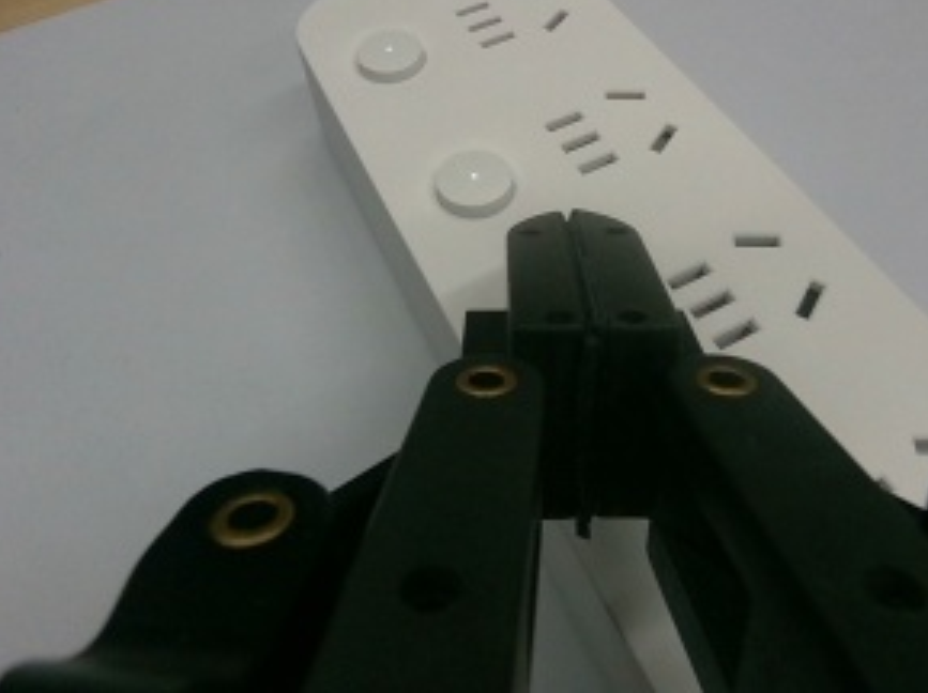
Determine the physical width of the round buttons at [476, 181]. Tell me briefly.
Around 0.014 m, I'd say.
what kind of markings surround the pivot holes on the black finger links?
brass-coloured rings
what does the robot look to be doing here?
reaching toward a power strip
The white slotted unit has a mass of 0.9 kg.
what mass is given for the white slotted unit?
0.9 kg
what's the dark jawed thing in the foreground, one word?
gripper
